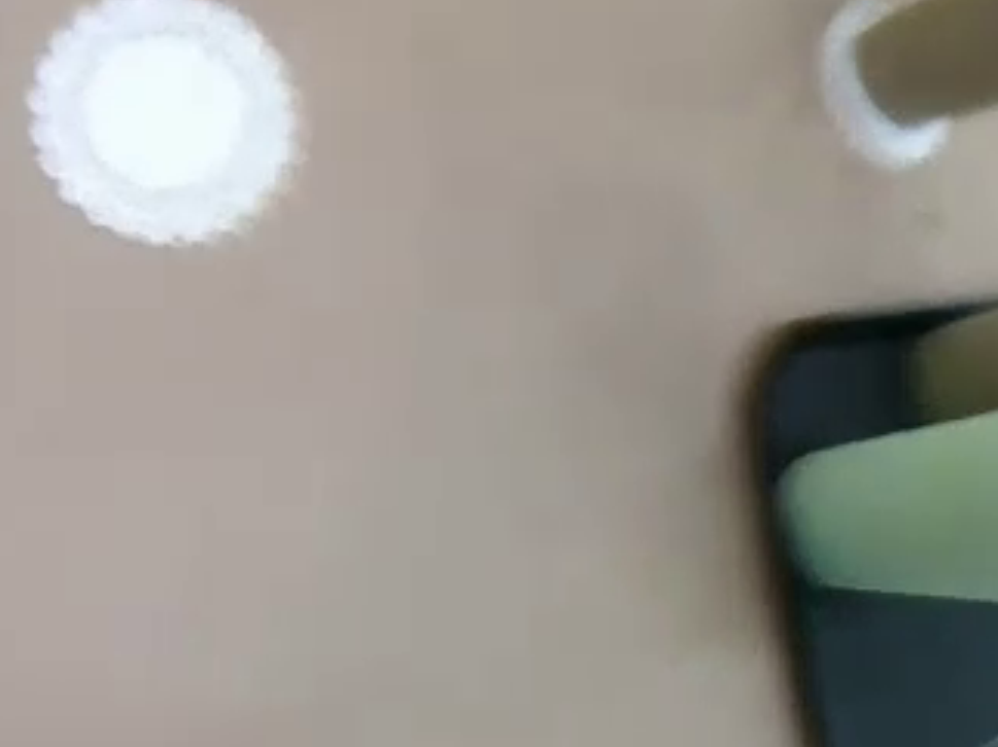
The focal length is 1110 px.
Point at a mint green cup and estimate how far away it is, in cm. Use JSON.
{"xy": [965, 510], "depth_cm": 41.9}
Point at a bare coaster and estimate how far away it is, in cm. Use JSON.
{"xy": [165, 112], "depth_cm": 35.1}
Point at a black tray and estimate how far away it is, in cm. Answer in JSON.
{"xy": [906, 692], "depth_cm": 55.5}
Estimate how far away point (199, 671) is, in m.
0.354
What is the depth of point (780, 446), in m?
0.513
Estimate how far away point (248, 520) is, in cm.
36.6
